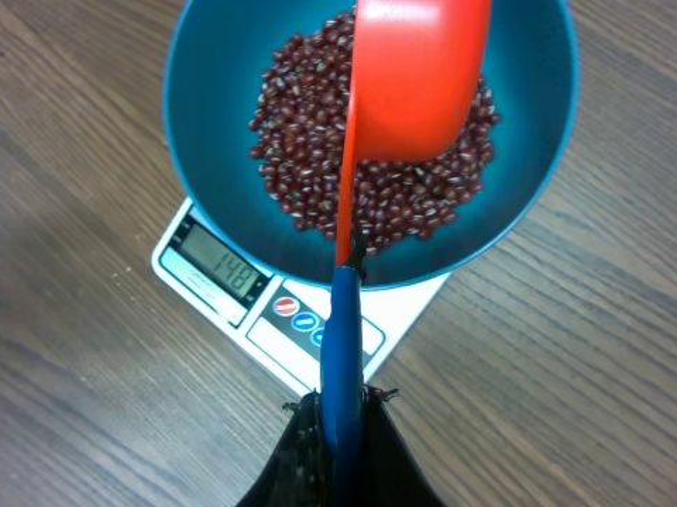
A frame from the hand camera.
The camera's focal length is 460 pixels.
**Question:** distance from camera to the spot at pixel 405,272? Report lengths in cm.
**Answer:** About 19.1 cm.

**Question:** what is distance between the spot at pixel 405,272 and the spot at pixel 567,183
Report lengths in cm.
**Answer:** About 13.3 cm.

**Question:** Tell me how far into the scene the spot at pixel 193,171 sits, measured from the camera. Report lengths in cm.
**Answer:** About 19.7 cm.

**Question:** Looking at this photo, is the spot at pixel 79,230 farther from the camera than the spot at pixel 268,80? (yes/no)
**Answer:** Yes.

**Question:** Estimate depth: the spot at pixel 590,390. Report lengths in cm.
**Answer:** About 25.2 cm.

